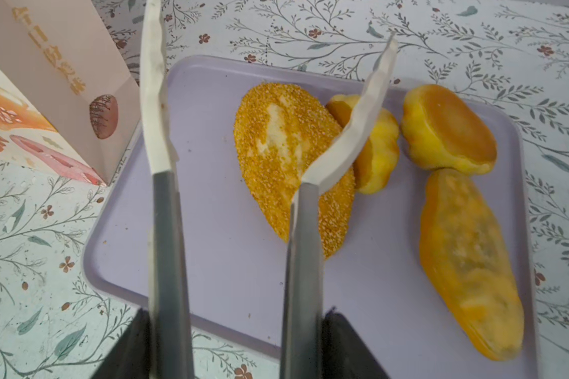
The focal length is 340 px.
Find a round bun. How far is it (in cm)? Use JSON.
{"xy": [446, 128], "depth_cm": 29.2}
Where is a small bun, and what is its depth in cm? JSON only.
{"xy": [378, 149], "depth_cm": 28.4}
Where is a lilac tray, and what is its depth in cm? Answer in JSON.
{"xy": [221, 264], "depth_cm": 31.2}
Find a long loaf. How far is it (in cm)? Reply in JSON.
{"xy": [468, 264], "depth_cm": 25.4}
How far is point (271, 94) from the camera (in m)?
0.329
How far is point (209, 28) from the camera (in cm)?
46.6
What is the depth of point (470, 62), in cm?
39.1
